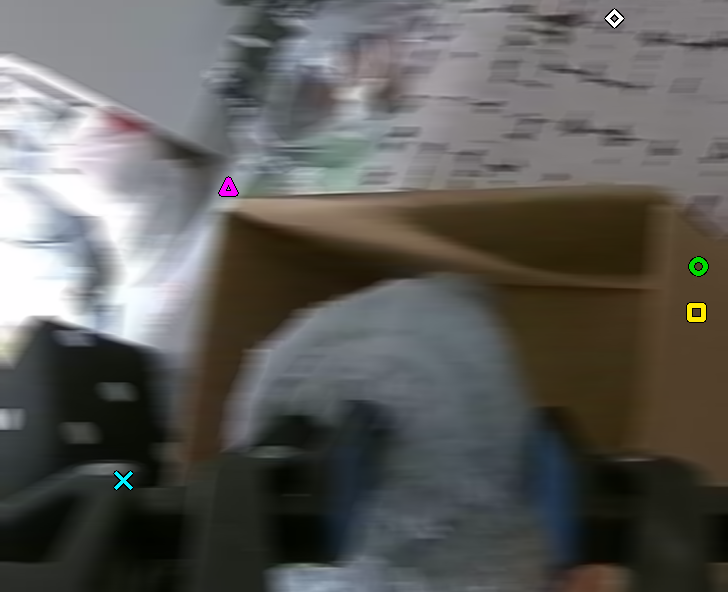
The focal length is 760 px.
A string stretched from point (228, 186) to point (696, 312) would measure 117.6 cm.
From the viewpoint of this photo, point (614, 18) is 27.5 cm away.
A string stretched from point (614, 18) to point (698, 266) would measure 15.9 cm.
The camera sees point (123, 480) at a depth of 9.0 cm.
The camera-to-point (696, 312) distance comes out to 15.7 cm.
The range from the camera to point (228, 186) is 127.7 cm.
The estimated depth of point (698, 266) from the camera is 15.7 cm.
